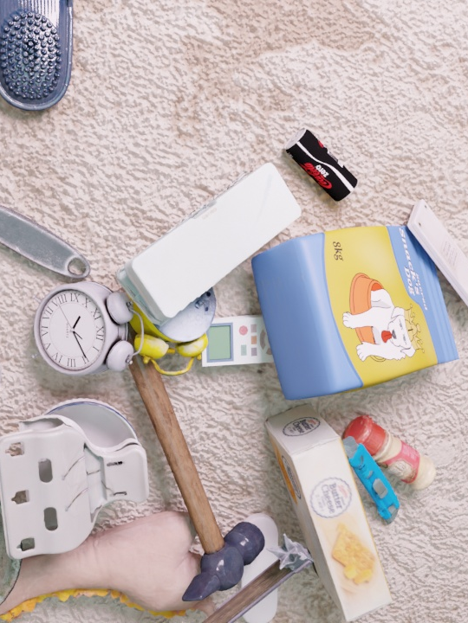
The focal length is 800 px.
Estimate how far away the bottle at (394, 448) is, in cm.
89.4
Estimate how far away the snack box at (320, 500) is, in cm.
86.1
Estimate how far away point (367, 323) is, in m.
0.760
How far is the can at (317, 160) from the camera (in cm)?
81.8
